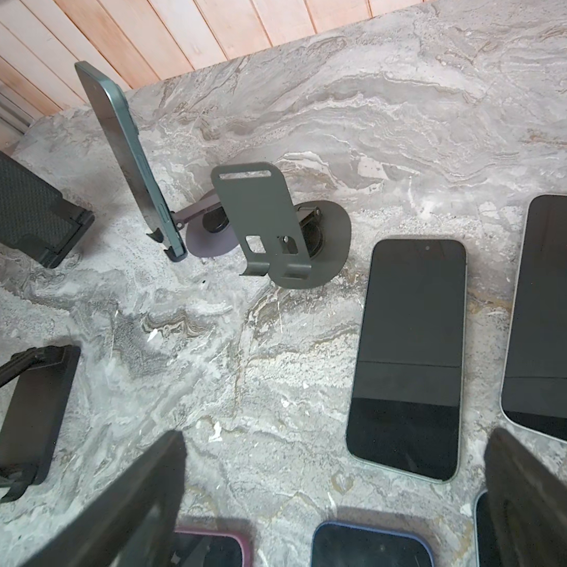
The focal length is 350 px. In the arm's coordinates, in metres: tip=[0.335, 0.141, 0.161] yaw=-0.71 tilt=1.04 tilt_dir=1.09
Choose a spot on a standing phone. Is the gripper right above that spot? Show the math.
Standing phone: pixel (130, 161)
Where the gripper would land: (415, 457)
Gap right in the picture ≈ -0.173 m
Gap up in the picture ≈ 0.185 m
Picture right, in the arm's axes = (cos(yaw), sin(yaw)) = (cos(-0.71), sin(-0.71)) = (0.758, -0.652)
Picture up, in the arm's axes = (-sin(yaw), cos(yaw)) = (0.652, 0.758)
Move = gap right · picture right + gap up · picture up = -0.173 · (0.758, -0.652) + 0.185 · (0.652, 0.758) = (-0.011, 0.253) m
New position = tip + move = (0.335, 0.141) + (-0.011, 0.253) = (0.324, 0.394) m
Distance to move = √((-0.011)² + 0.253²) = 0.253 m
Lined up (within 0.02 m)? 0.253 ≥ 0.02, so no
